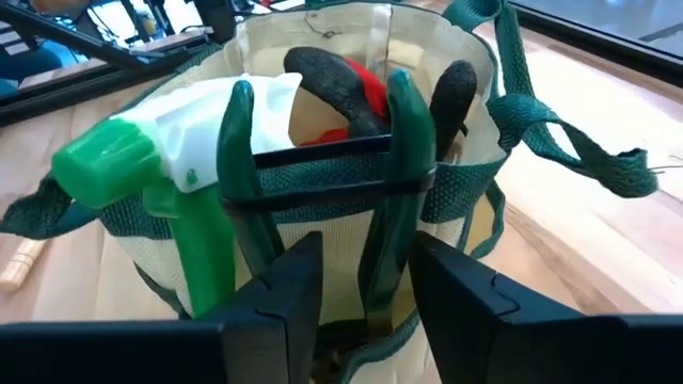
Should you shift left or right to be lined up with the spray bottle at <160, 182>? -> Left.
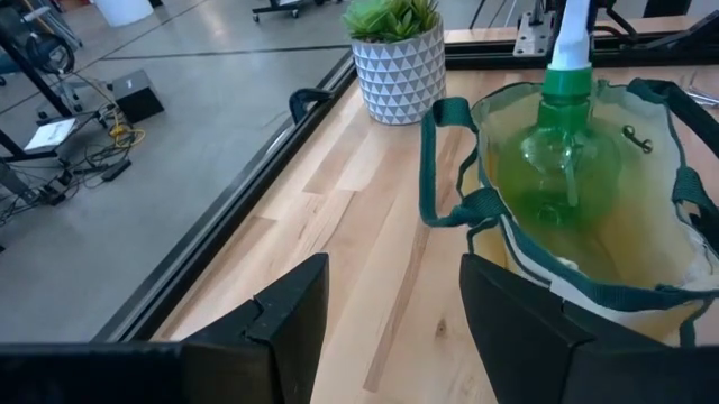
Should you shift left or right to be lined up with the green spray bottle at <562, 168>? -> Right.
